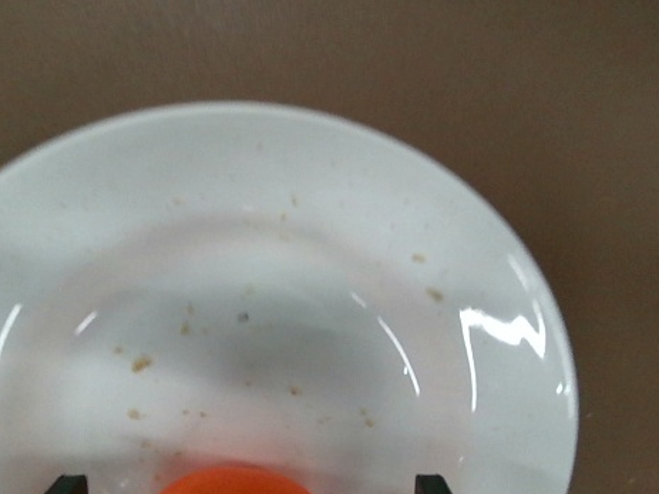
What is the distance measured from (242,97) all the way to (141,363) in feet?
0.32

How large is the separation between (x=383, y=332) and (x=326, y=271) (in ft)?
0.10

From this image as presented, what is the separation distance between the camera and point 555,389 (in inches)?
7.02

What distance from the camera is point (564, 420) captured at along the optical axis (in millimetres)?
180

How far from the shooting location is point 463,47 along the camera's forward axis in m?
0.19

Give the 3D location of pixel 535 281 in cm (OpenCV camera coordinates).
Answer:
(6.2, 1.0, 17.0)

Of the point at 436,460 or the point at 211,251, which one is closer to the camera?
the point at 211,251

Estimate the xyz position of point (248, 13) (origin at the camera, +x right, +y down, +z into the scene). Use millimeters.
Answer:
(-26, -73, 175)

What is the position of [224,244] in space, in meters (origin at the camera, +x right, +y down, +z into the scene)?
(-0.035, -0.001, 0.178)

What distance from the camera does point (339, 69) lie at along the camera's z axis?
0.602 ft

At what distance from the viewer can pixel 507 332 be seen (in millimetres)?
177

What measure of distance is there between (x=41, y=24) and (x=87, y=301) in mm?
86

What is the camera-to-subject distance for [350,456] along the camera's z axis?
0.676 ft

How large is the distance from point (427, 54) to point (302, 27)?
4.2 centimetres

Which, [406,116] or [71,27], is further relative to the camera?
[406,116]

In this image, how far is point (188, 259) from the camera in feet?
0.58

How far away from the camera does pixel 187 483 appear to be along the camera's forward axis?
0.18 m

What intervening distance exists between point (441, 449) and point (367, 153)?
0.368ft

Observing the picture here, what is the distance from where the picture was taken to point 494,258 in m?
0.17
